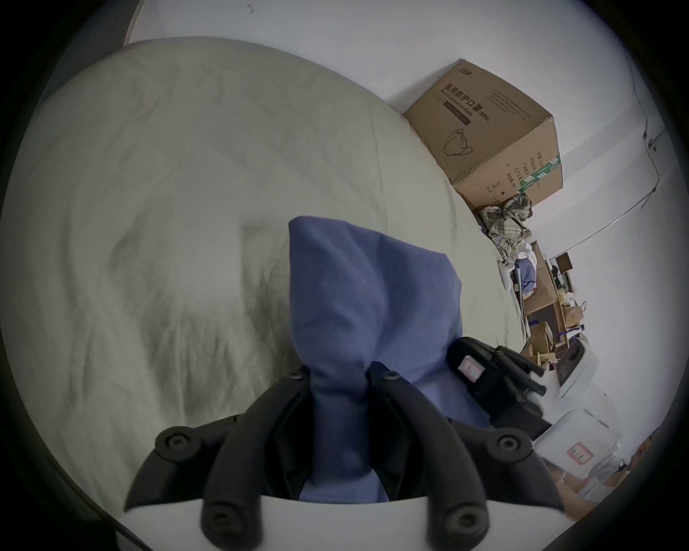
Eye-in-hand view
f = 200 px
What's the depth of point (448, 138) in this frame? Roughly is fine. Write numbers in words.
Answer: six hundred thirty-three millimetres
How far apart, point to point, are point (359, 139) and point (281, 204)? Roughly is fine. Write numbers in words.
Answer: two hundred forty-nine millimetres
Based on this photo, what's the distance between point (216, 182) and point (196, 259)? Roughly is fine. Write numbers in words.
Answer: seventy-one millimetres
